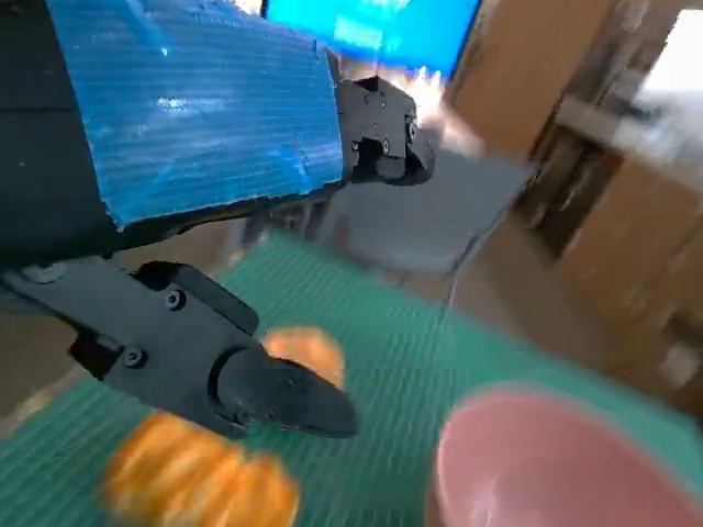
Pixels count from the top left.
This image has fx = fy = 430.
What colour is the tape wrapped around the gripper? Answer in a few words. Bright blue
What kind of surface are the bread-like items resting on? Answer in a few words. A green ridged mat
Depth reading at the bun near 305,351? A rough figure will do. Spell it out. Three hundred thirty-eight millimetres
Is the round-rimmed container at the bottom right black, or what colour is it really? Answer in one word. Pink
